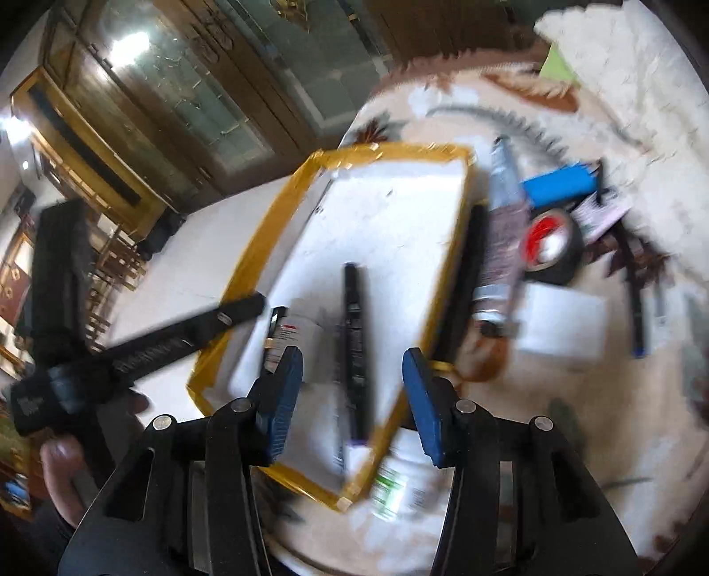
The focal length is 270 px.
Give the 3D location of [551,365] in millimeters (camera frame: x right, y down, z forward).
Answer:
(128, 48, 136)

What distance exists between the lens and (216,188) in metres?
1.732

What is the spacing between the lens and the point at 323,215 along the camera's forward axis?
0.295 metres

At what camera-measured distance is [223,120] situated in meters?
1.169

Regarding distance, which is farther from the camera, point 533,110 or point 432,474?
point 533,110

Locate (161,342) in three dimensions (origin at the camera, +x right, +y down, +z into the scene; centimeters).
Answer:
(-6.9, 1.9, 8.0)

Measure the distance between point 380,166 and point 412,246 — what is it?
0.342 ft

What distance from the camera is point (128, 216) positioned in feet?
6.025

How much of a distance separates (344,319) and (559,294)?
0.533 feet

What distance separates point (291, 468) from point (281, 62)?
1301 mm

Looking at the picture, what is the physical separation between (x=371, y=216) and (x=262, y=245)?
0.371 feet

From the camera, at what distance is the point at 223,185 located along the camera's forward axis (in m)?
1.686

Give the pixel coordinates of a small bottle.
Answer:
(295, 339)

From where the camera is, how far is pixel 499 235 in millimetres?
185

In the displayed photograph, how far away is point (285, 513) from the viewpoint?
156 millimetres

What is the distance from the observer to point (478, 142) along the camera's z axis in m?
0.250

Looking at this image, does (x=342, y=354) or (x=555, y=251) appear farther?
(x=342, y=354)
